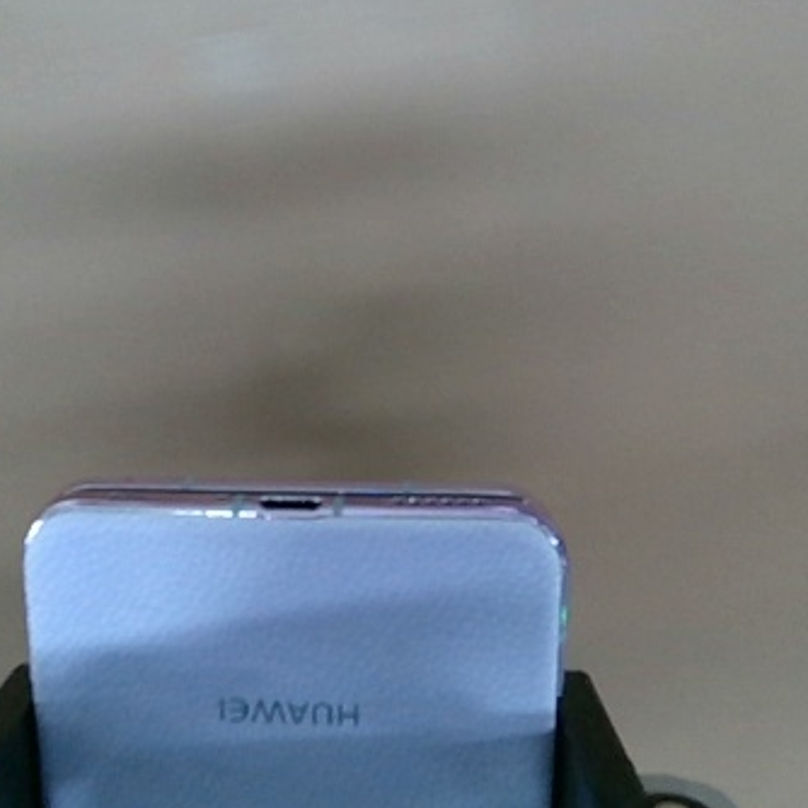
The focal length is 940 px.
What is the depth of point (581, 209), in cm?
31.9
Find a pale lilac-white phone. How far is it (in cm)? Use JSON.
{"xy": [296, 685], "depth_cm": 12.6}
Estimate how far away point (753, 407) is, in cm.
34.7
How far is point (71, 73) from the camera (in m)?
0.294
